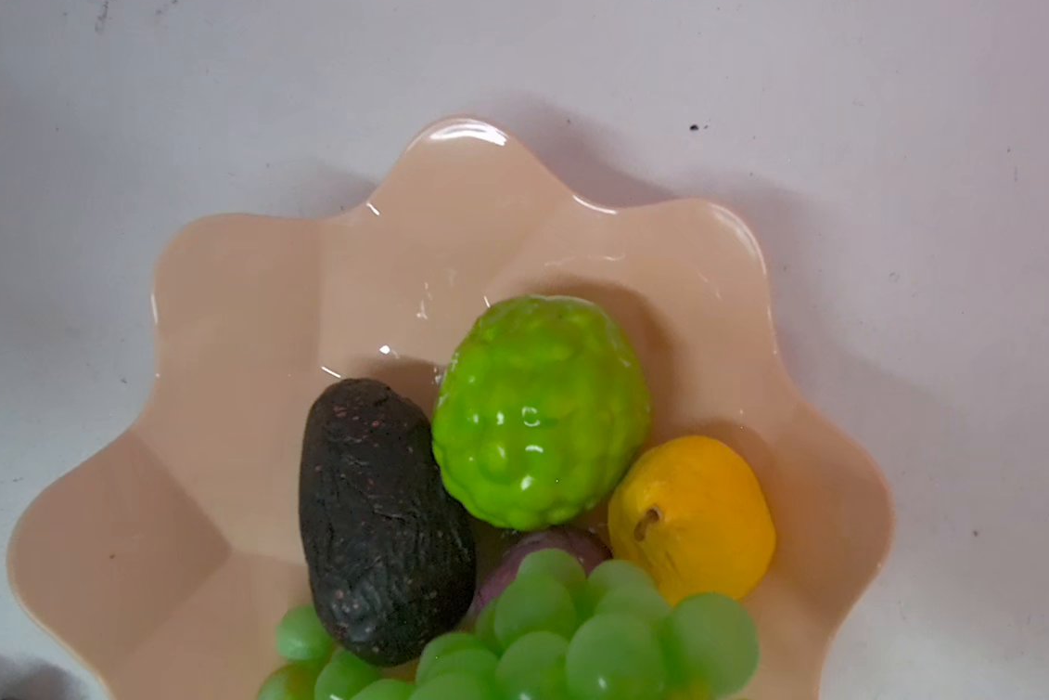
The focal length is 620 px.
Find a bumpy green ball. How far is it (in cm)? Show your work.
Pixel: (542, 415)
Endpoints: (480, 518), (600, 308)
Size in pixels = √((600 − 480)² + (518 − 308)²) = 242 px
Actual size ≈ 7.2 cm
Depth = focal length × actual size ÷ size in pixels = 620 × 7.2 ÷ 242 = 18.4 cm
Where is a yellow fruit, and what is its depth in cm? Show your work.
Pixel: (689, 524)
Endpoints: (631, 466), (761, 577)
Size in pixels = √((761 − 631)² + (577 − 466)²) = 171 px
Actual size ≈ 5.1 cm
Depth = focal length × actual size ÷ size in pixels = 620 × 5.1 ÷ 171 = 18.5 cm
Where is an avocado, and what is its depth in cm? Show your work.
Pixel: (380, 520)
Endpoints: (357, 377), (410, 659)
Size in pixels = √((410 − 357)² + (659 − 377)²) = 287 px
Actual size ≈ 8.9 cm
Depth = focal length × actual size ÷ size in pixels = 620 × 8.9 ÷ 287 = 19.2 cm
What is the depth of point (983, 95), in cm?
29.7
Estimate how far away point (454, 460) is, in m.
0.188
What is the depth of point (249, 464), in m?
0.222
